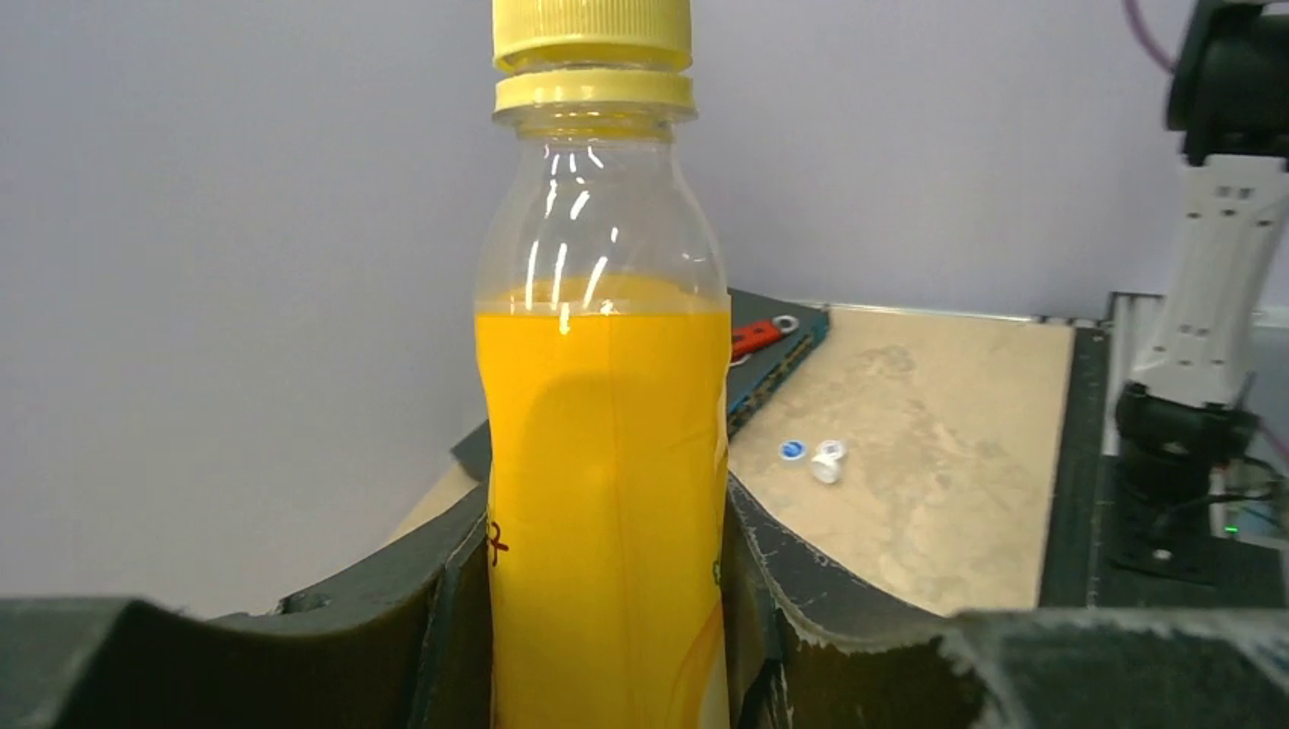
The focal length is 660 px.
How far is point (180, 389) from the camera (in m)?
0.61
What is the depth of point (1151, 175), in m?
0.70
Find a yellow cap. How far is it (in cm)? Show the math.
Position in the image: (633, 31)
Edge pixels: (494, 35), (690, 35)
Size in pixels = 690 − 494 = 196 px
Physical size ≈ 2.8 cm
Distance = focal length × physical size ÷ size in pixels = 660 × 2.8 ÷ 196 = 9.4 cm
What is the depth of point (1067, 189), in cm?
74.6
